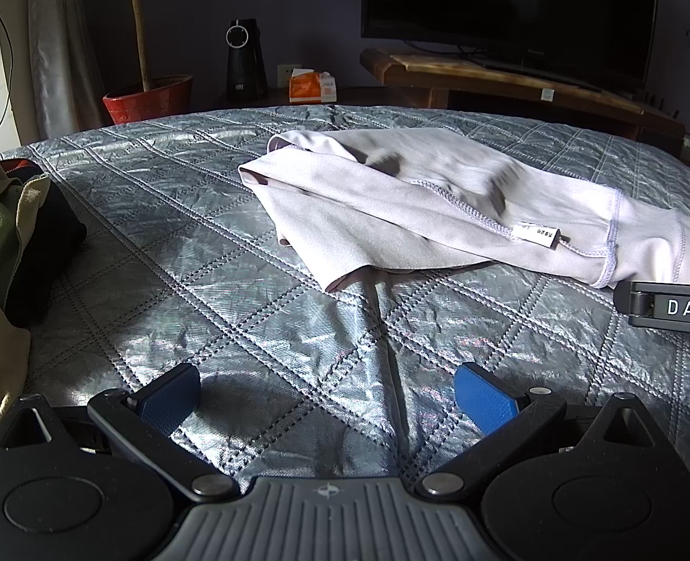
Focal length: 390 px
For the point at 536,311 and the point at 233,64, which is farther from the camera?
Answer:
point at 233,64
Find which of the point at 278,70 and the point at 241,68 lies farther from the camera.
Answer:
point at 278,70
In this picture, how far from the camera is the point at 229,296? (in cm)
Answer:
19.0
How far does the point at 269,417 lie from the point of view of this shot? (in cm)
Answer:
13.8
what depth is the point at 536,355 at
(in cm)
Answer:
16.3
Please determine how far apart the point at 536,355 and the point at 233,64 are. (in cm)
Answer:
107.7
